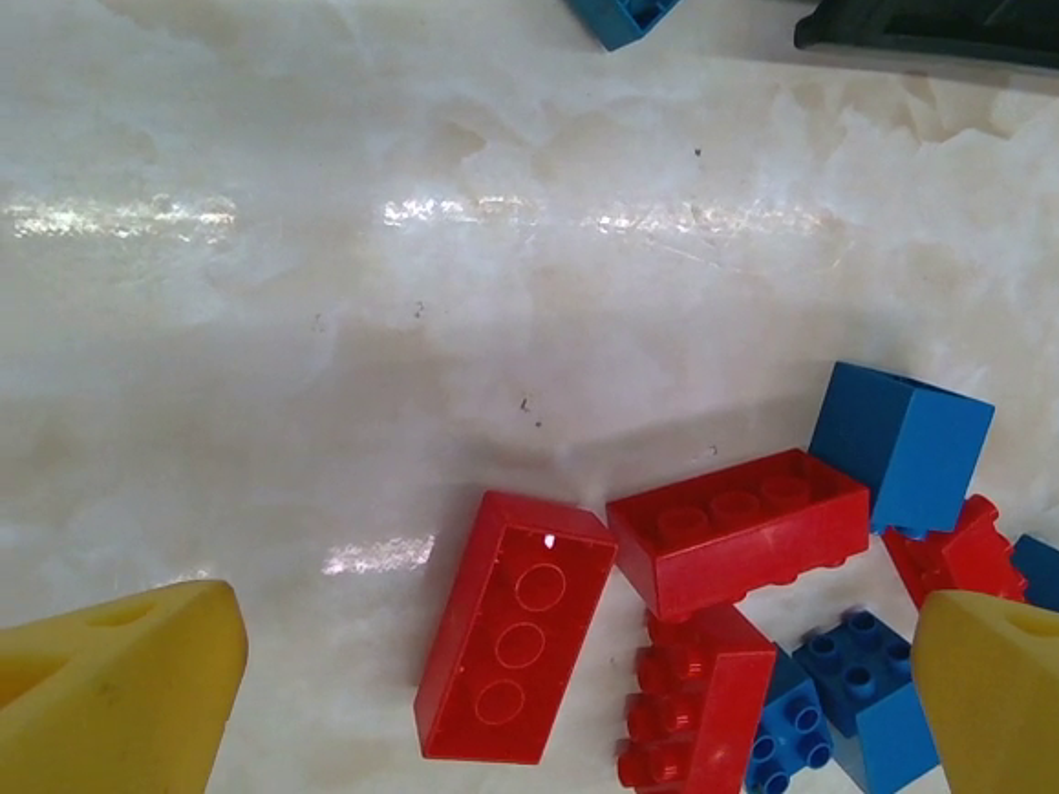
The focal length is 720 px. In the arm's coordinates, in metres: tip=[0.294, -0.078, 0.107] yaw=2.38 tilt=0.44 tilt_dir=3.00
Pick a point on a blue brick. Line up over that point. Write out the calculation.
Blue brick: at (904, 436)
Spot straight below the gripper: (444, 426)
Offset right in the picture: about 0.115 m
Offset up in the picture: about -0.005 m
Picture right, in the arm's axes = (cos(yaw), sin(yaw)) = (cos(2.38), sin(2.38)) = (-0.724, 0.690)
Picture up, in the arm's axes = (-sin(yaw), cos(yaw)) = (-0.690, -0.724)
Move = offset right * picture right + offset up * picture up = 0.115 * (-0.724, 0.690) + (-0.005) * (-0.690, -0.724) = (-0.080, 0.083) m
New position = tip + move = (0.294, -0.078) + (-0.080, 0.083) = (0.214, 0.005) m
Length of the move = sqrt((-0.080)^2 + 0.083^2) = 0.115 m
Lined up to begin with (within 0.02 m)? 0.115 >= 0.02, so no
